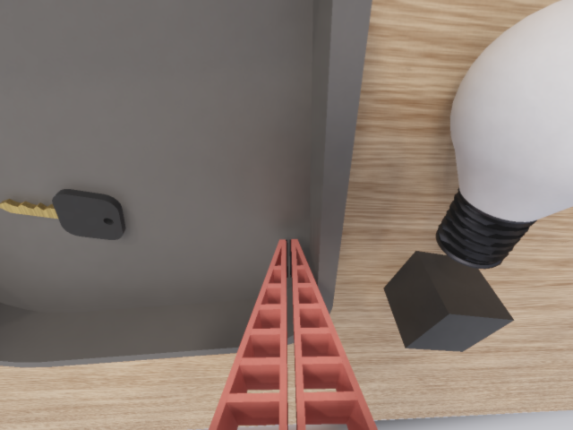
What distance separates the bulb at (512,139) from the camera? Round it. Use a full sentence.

In this image, the depth of the bulb at (512,139) is roughly 0.07 metres.

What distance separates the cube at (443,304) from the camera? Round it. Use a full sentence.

In this image, the depth of the cube at (443,304) is roughly 0.13 metres.

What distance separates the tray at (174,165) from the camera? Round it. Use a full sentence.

In this image, the depth of the tray at (174,165) is roughly 0.11 metres.

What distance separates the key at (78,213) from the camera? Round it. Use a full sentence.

In this image, the depth of the key at (78,213) is roughly 0.12 metres.

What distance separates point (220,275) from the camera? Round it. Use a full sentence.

In this image, the depth of point (220,275) is roughly 0.16 metres.

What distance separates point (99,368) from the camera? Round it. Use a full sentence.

In this image, the depth of point (99,368) is roughly 0.24 metres.

